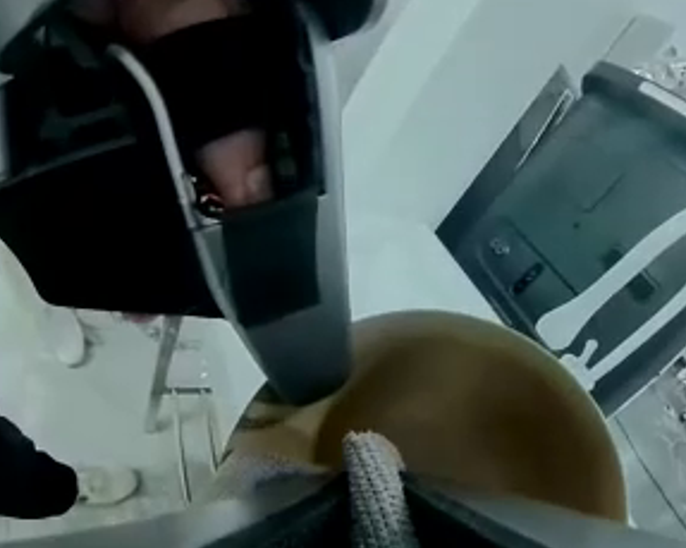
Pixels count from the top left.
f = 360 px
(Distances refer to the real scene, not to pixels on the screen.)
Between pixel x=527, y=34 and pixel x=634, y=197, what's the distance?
approx. 0.362 m

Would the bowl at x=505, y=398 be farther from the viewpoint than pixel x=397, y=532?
yes

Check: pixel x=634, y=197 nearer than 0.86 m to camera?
yes

